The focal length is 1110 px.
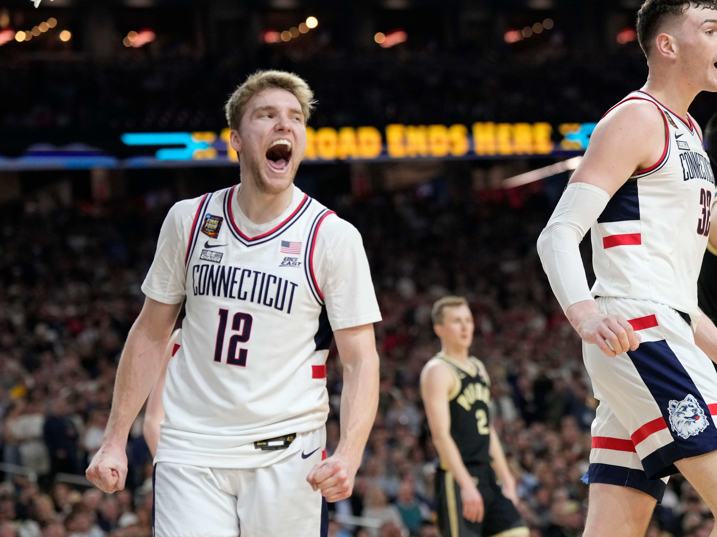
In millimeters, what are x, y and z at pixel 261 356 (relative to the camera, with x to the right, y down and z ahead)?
(-361, 329, 4173)

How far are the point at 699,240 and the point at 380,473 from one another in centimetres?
977

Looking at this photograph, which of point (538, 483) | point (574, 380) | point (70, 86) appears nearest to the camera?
point (538, 483)

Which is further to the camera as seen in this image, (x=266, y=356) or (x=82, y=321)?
(x=82, y=321)

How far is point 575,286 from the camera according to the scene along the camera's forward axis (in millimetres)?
3861

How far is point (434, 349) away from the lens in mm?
18150

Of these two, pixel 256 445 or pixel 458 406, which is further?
pixel 458 406

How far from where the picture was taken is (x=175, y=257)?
436 cm

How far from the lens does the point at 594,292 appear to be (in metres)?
4.21

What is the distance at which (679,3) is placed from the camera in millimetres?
4355

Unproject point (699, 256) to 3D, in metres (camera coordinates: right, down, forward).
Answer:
(1.34, -0.05, 4.31)

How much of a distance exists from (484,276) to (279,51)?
9038 mm

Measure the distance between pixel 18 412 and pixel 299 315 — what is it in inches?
430

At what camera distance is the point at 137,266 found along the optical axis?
22.8 metres

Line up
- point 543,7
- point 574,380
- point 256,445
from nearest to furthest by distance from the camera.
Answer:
point 256,445 < point 574,380 < point 543,7

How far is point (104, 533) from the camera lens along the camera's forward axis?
38.2 ft

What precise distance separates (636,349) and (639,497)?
74cm

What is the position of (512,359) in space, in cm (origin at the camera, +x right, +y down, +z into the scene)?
(256, 152, 1846)

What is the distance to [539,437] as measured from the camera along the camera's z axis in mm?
14908

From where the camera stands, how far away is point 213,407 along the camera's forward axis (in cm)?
415

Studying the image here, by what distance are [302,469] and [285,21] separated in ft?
94.6

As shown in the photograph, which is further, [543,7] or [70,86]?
[543,7]

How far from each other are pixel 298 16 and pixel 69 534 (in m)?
23.0
